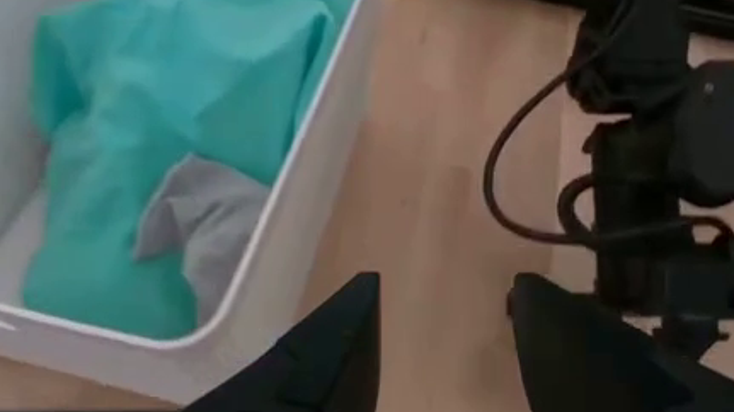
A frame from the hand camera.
- Along the gripper's pointing direction, would the turquoise garment at (181, 62) lie beyond a 20 cm advance?
[1] No
[2] Yes
- 2
- Report the horizontal and vertical correction that brings the gripper in line with the turquoise garment at (181, 62).
[1] right: 17.0 cm, then up: 1.7 cm
[2] left: 17.0 cm, then up: 1.7 cm
- 2
